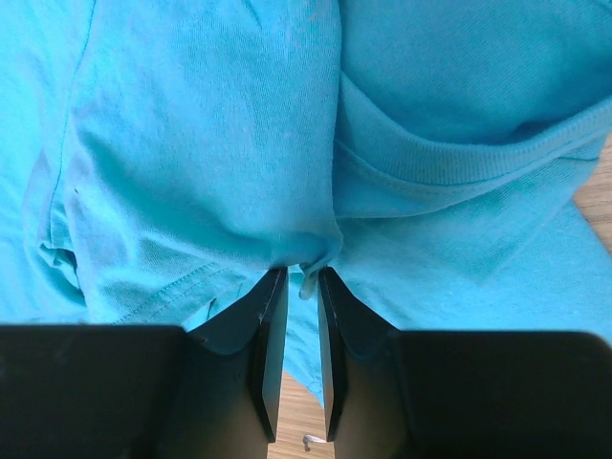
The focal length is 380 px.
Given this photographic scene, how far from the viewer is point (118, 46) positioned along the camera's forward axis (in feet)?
0.434

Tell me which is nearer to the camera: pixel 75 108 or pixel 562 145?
pixel 562 145

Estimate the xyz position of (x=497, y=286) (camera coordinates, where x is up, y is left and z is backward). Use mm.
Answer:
(-21, -70, -137)

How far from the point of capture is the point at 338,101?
0.114 m

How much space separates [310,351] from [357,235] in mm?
82

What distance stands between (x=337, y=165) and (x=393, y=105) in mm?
26

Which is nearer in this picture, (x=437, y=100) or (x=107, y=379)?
(x=107, y=379)

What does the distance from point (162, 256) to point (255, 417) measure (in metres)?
0.089

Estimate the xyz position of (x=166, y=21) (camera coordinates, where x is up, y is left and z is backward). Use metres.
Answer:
(0.067, 0.045, -0.119)

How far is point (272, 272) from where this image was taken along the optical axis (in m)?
0.134

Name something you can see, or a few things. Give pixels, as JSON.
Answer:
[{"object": "ribbed collar band", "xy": [459, 172]}]

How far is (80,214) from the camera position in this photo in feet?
0.508

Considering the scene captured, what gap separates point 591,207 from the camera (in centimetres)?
11.2

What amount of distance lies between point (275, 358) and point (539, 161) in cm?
9.3

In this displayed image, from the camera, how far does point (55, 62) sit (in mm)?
157

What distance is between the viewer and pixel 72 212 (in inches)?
6.16

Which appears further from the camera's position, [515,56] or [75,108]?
[75,108]

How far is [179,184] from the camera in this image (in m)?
0.142
